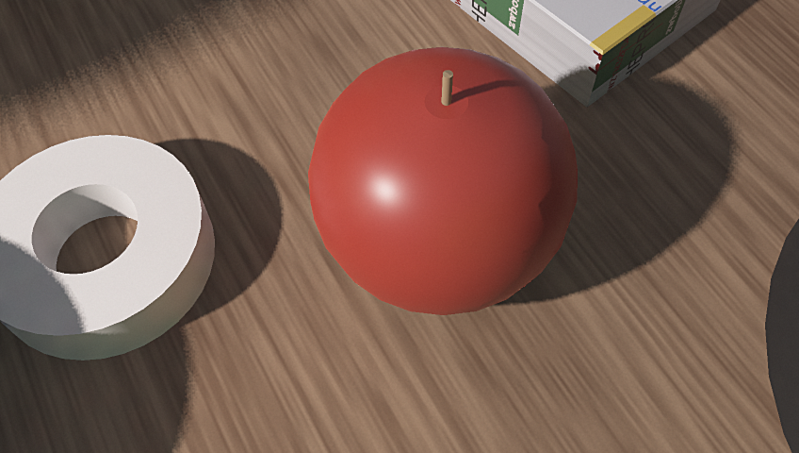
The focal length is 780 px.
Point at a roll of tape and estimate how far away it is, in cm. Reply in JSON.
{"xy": [122, 288], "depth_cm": 22.7}
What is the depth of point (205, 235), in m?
0.244
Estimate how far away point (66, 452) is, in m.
0.222
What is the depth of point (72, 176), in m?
0.248
